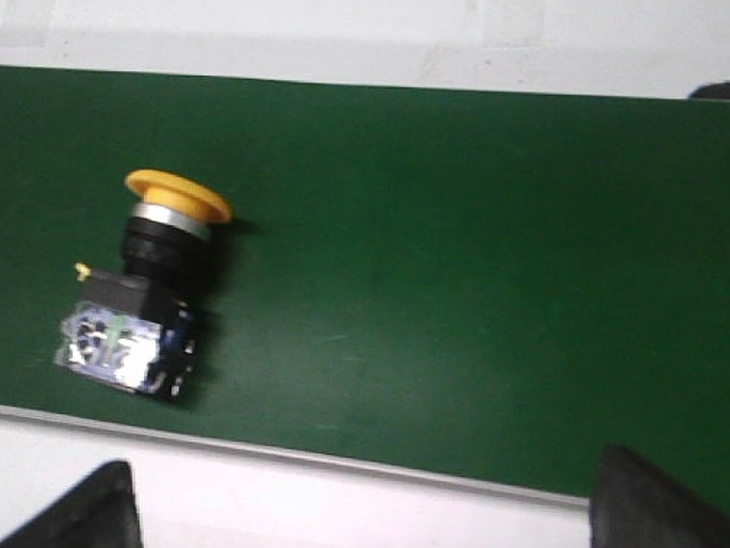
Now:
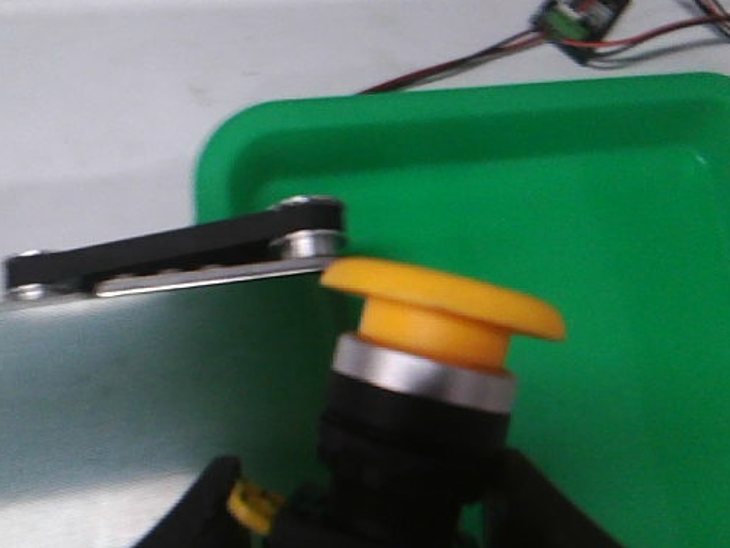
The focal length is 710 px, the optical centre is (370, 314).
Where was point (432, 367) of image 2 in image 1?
moved
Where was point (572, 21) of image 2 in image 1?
out of view
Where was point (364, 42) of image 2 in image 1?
out of view
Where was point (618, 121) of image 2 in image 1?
out of view
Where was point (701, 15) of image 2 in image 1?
out of view
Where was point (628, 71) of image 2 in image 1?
out of view
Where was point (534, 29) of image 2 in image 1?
out of view
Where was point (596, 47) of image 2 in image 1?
out of view
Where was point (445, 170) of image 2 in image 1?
out of view
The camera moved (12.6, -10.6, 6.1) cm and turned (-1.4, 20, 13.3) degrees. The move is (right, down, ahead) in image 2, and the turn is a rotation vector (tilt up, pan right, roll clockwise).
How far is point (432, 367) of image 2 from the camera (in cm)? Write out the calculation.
Same point in image 1: it moved, so can't triangulate
Estimated depth ≈ 9.7 cm
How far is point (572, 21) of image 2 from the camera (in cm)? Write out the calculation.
Same point in image 1: out of view, so can't triangulate
Estimated depth ≈ 37.1 cm
